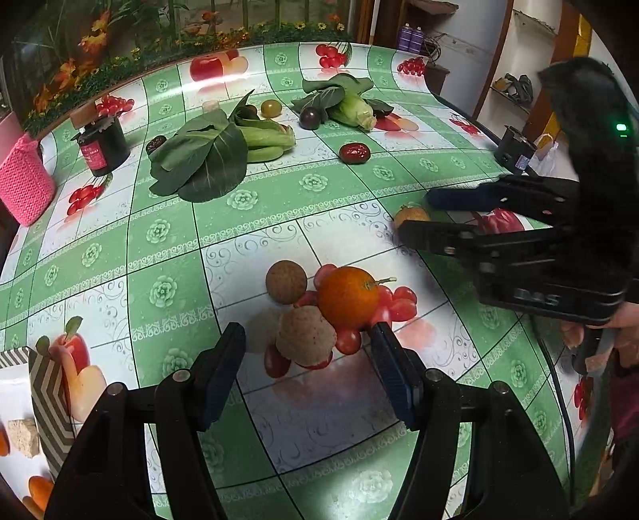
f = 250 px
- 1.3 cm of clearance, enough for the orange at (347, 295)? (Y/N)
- N.
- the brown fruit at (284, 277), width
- Probably around 2.1 cm.
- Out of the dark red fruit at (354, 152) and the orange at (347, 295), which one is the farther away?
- the dark red fruit
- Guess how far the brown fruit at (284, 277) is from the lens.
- The brown fruit at (284, 277) sits about 12.2 cm away.
